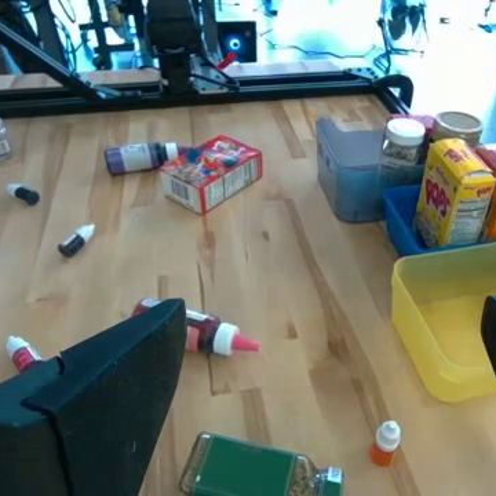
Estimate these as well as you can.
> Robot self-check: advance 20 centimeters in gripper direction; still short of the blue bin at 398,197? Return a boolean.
True
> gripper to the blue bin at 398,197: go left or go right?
right
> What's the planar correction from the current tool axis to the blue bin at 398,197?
Right: 10.2 centimeters, down: 7.7 centimeters
